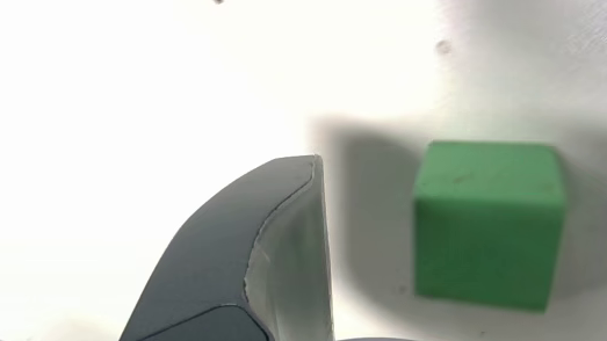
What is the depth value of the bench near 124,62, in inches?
7.3
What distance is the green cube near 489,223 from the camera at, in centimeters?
12.7
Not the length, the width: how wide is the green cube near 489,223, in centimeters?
4.0
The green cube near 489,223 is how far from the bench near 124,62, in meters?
0.154
